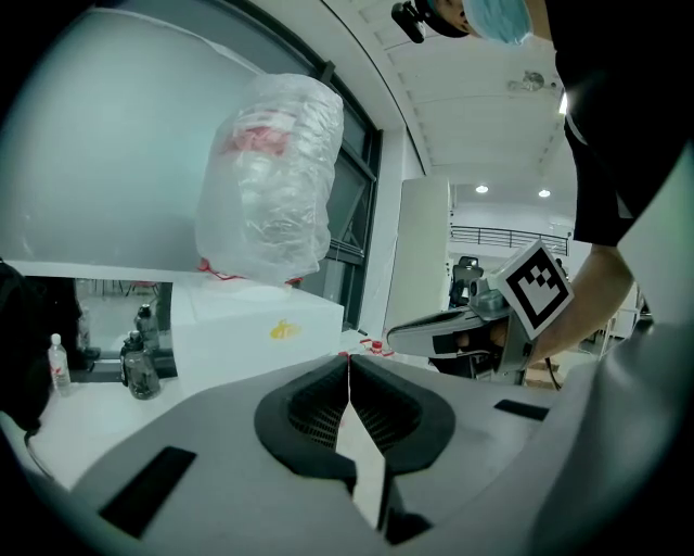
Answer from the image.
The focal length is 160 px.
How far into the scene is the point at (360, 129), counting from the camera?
The depth is 1.541 metres.
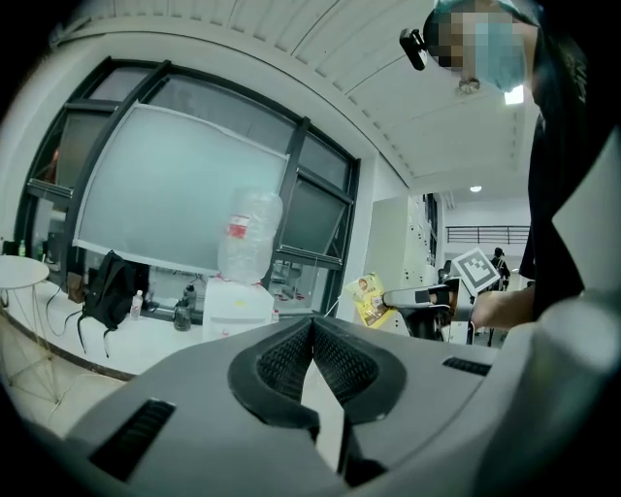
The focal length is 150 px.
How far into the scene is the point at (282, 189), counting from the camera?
The depth is 1.315 metres.
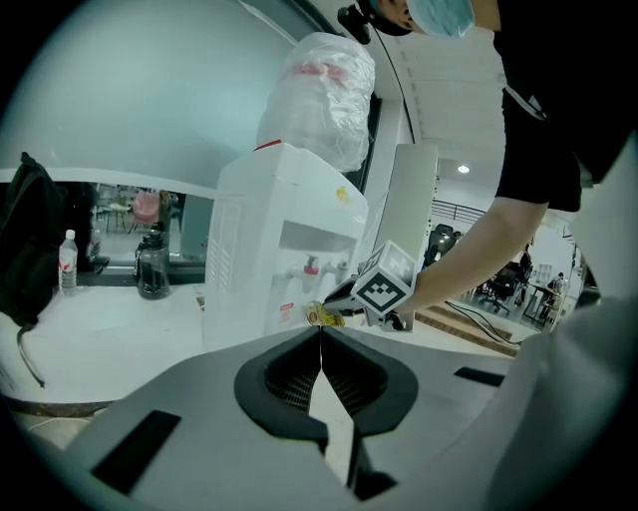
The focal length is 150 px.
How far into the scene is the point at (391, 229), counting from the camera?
The depth is 1.442 metres.
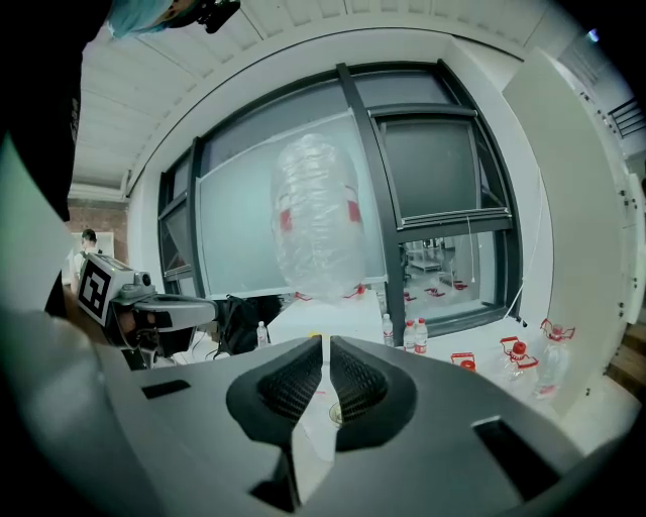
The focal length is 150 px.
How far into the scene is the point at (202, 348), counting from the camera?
The depth is 1.100 metres.
